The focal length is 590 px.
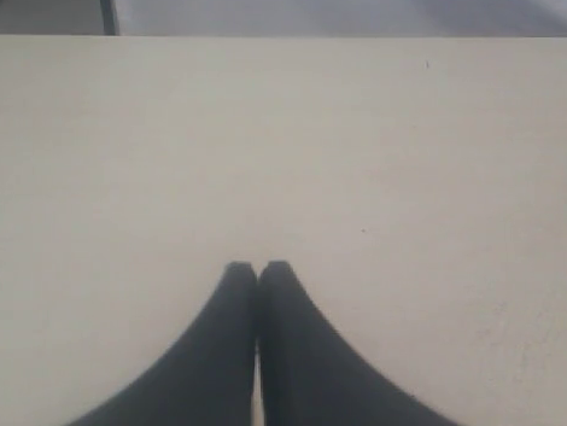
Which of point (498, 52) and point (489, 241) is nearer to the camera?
point (489, 241)

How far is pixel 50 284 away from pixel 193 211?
10.4 cm

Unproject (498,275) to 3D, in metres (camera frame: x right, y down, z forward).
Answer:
(0.133, 0.038, 0.380)

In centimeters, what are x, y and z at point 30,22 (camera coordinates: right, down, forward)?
(-93.4, -70.3, 212.4)

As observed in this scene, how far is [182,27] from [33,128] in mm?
383

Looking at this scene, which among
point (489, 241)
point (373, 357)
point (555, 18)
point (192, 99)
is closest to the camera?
point (373, 357)

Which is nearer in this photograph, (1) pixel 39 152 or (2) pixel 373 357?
(2) pixel 373 357

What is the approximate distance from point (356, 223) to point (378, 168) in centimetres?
7.1

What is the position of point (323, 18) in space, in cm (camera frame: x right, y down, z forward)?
(5.7, -27.2, 81.6)

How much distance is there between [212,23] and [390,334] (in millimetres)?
599

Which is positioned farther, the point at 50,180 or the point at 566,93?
the point at 566,93

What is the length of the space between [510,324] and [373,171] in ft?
0.511

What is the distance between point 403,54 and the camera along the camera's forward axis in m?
0.621

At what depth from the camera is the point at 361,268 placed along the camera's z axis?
381mm

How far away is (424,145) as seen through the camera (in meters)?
0.493

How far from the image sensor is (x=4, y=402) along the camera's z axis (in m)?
0.302

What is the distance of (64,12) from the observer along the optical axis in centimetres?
220.9

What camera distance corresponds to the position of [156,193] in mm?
429

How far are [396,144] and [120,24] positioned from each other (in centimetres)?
48.2

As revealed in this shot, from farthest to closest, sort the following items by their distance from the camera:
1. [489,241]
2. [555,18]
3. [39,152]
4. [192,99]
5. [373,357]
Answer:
[555,18], [192,99], [39,152], [489,241], [373,357]

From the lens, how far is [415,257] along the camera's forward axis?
390mm

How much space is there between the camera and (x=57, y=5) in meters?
2.257

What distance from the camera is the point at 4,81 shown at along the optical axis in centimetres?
54.4
